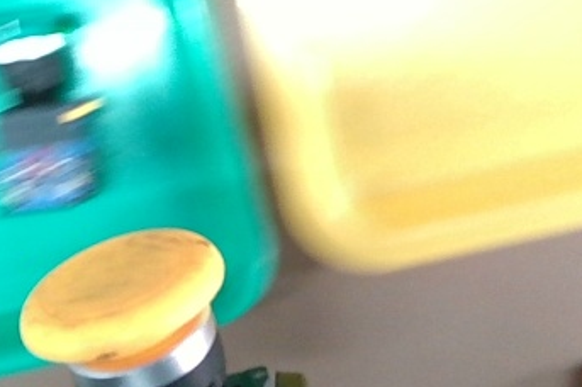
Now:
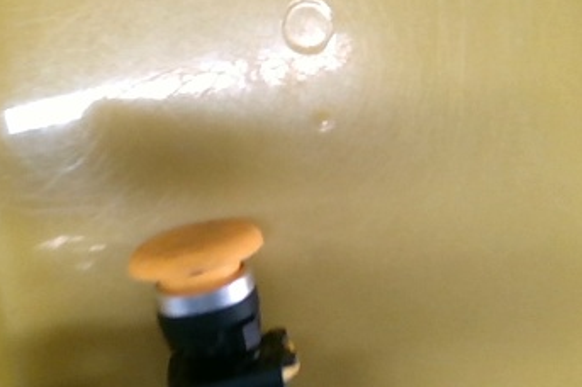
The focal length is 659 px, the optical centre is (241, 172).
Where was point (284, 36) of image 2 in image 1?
out of view
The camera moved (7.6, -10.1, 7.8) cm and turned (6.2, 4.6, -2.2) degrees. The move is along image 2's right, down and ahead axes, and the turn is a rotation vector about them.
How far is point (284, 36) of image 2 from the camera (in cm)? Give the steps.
Same point in image 1: out of view, so can't triangulate
Depth ≈ 20.2 cm
